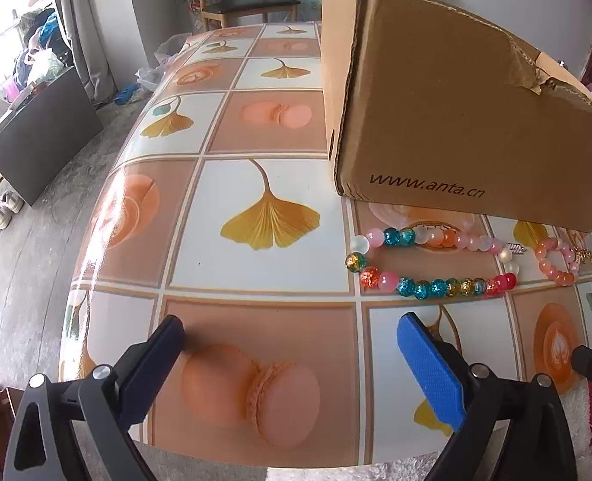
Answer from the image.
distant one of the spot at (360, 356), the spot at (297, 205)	the spot at (297, 205)
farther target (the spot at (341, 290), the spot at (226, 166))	the spot at (226, 166)
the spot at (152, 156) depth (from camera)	17 centimeters
